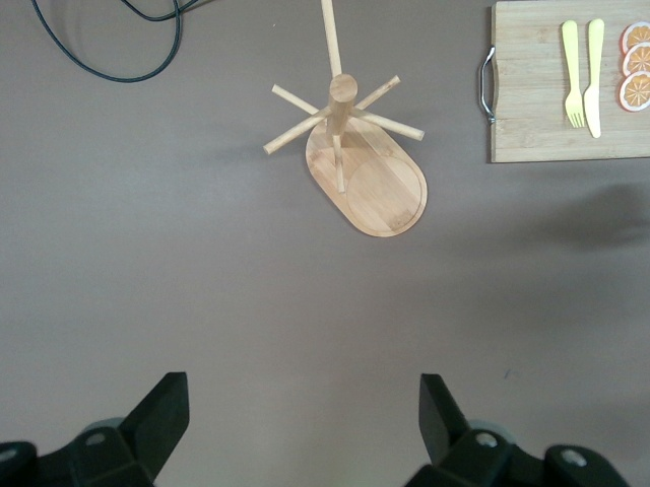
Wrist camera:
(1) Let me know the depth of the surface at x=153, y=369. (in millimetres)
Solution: Relative to the camera, the surface at x=153, y=369 sits at a depth of 663 mm.
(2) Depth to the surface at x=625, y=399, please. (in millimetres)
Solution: The estimated depth of the surface at x=625, y=399 from the camera is 681 mm.
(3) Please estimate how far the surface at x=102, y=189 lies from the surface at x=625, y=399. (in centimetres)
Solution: The Euclidean distance from the surface at x=102, y=189 to the surface at x=625, y=399 measures 95.3 cm.
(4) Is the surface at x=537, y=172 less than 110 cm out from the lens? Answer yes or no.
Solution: Yes
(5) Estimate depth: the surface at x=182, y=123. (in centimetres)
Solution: The z-distance from the camera to the surface at x=182, y=123 is 61.9 cm.
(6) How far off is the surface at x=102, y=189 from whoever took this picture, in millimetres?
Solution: The estimated depth of the surface at x=102, y=189 from the camera is 628 mm.
